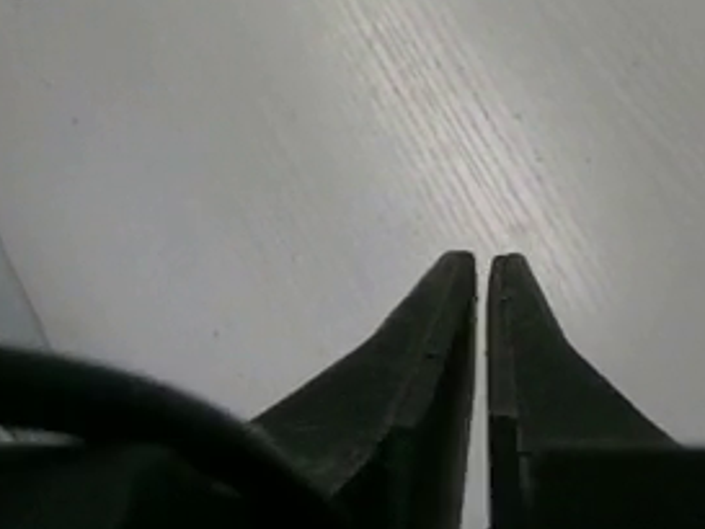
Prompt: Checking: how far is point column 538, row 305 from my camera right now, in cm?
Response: Depth: 11.8 centimetres.

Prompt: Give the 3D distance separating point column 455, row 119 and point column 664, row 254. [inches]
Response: Estimated: 3.5 inches.

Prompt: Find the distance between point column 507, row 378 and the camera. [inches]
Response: Close to 3.8 inches.

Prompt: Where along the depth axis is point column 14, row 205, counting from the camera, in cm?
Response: It's about 38.7 centimetres away.

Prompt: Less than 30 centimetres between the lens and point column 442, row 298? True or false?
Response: True

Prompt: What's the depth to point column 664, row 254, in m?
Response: Maybe 0.338 metres.

